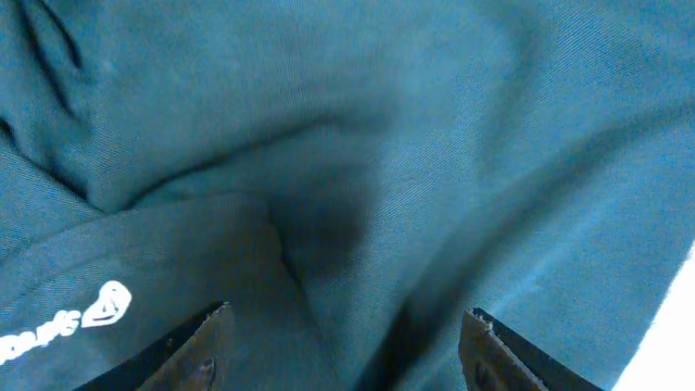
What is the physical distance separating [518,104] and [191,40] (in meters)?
0.134

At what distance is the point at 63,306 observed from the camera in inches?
4.93

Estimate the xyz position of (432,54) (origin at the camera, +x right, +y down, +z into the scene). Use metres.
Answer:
(0.034, -0.058, 0.143)

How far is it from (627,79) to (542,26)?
4.3 cm

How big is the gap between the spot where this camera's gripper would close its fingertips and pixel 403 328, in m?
0.063

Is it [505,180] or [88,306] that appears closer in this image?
[88,306]

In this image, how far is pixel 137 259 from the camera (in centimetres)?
13.0

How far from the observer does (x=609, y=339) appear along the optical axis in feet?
0.493

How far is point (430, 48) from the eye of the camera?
0.143 metres

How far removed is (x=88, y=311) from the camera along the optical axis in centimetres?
12.6

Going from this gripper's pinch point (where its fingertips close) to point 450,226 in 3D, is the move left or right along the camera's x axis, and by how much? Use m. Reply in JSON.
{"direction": "right", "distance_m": 0.044}

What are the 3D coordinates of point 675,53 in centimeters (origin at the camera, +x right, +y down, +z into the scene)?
(13.3, -5.8, 14.2)

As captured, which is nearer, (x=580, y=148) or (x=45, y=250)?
(x=45, y=250)

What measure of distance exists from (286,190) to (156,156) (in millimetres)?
51

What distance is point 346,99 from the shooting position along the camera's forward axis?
0.463ft

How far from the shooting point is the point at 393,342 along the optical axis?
0.486ft

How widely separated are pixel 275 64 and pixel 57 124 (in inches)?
3.51

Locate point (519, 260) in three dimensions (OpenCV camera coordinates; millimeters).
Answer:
(70, 26, 144)

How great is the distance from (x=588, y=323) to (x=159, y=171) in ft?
0.618

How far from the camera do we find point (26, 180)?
131mm

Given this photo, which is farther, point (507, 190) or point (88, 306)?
point (507, 190)

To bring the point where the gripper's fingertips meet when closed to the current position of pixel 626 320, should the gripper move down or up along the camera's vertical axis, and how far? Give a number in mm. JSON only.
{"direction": "down", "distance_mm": 20}

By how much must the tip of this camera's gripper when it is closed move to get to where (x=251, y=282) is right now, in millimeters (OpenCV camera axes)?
(-37, 0, 42)

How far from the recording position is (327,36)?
5.49 inches

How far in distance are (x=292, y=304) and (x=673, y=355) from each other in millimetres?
173
